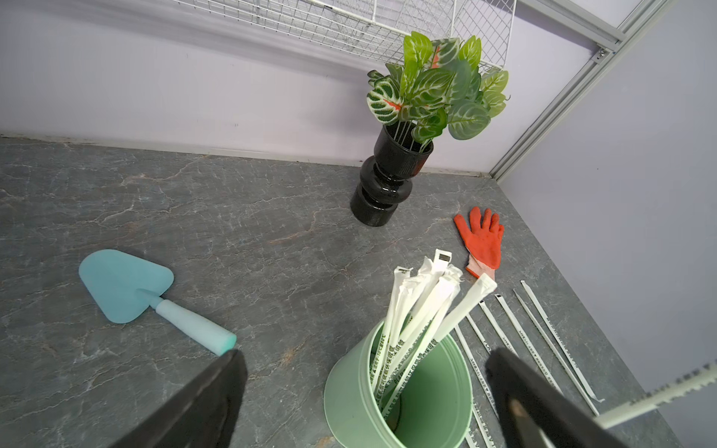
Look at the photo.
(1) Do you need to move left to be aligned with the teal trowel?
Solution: yep
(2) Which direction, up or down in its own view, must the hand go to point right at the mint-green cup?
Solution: down
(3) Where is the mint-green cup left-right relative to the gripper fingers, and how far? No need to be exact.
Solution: right 8 cm
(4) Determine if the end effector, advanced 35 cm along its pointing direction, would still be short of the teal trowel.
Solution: nope
